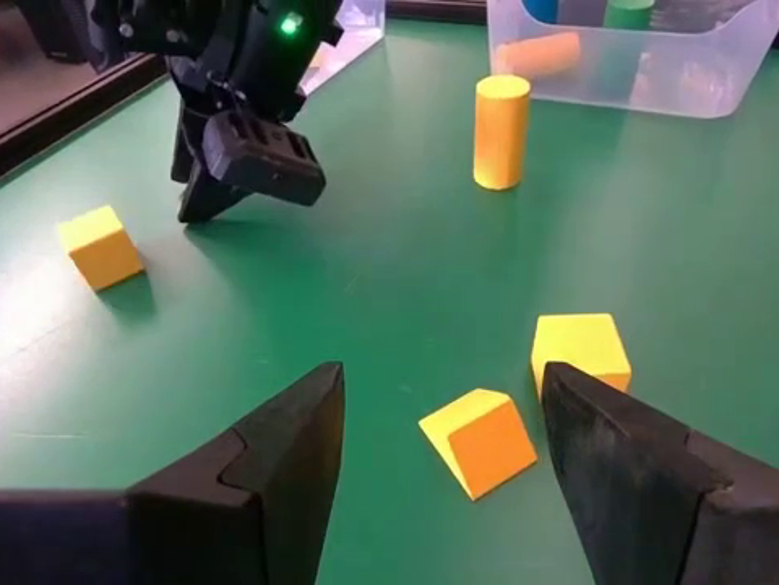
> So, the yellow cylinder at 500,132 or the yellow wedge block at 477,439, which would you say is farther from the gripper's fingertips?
The yellow cylinder.
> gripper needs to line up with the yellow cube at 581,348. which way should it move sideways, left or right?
Right.
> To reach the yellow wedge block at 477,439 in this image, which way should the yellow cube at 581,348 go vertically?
Down.
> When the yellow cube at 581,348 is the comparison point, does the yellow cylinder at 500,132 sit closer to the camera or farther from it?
Farther.
